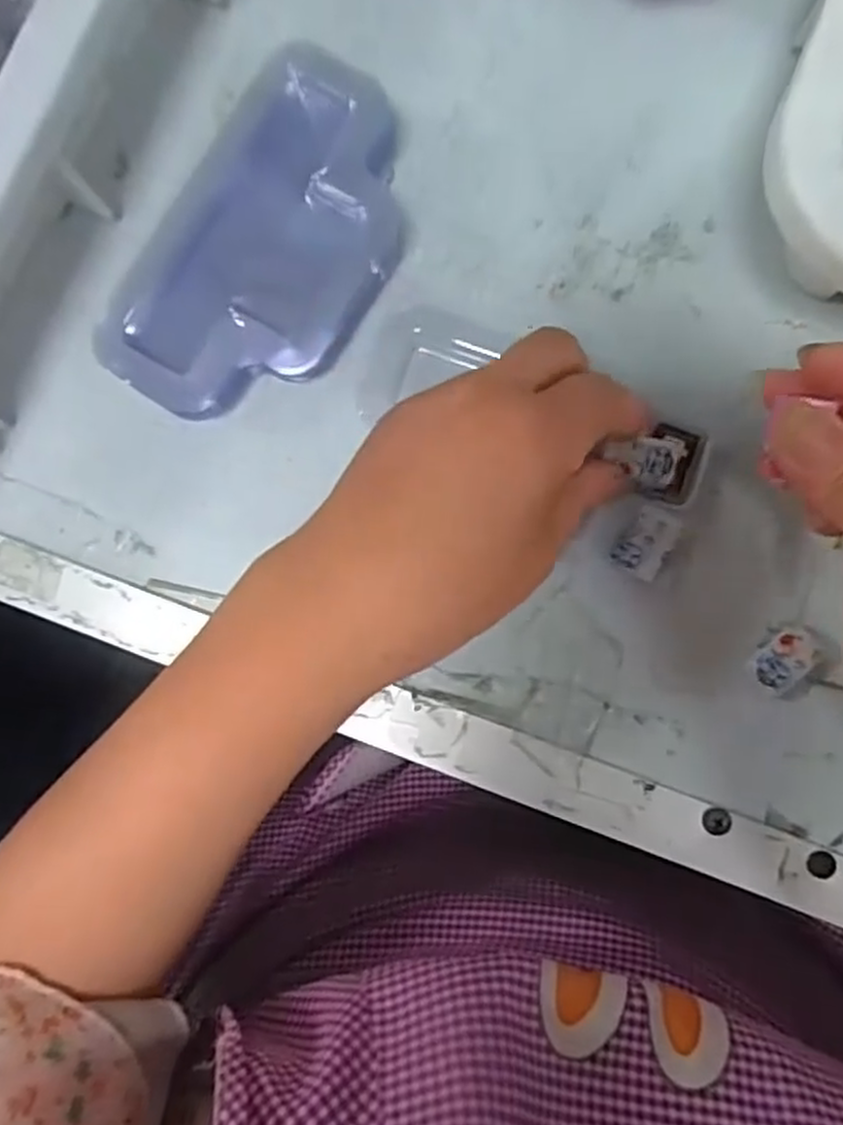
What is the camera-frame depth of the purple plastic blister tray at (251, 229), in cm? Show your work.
Edges: (378, 83), (165, 409)
Real size across the line of sight: about 14.8 cm
Size in the image = sqrt((378 - 165)^2 + (409 - 83)^2) = 389 px
Focal length: about 770 px
Depth = focal length * real size / size in the image = 770 * 14.8 / 389 = 29.3 cm
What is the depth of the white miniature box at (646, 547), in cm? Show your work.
Edges: (675, 512), (633, 576)
Real size across the line of sight: about 2.9 cm
Size in the image = sqrt((675 - 633)^2 + (576 - 512)^2) = 77 px
Depth = focal length * real size / size in the image = 770 * 2.9 / 77 = 29.0 cm
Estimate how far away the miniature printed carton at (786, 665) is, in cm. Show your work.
Edges: (760, 685), (812, 633)
Real size across the line of sight: about 2.7 cm
Size in the image = sqrt((812 - 760)^2 + (685 - 633)^2) = 74 px
Depth = focal length * real size / size in the image = 770 * 2.7 / 74 = 28.1 cm
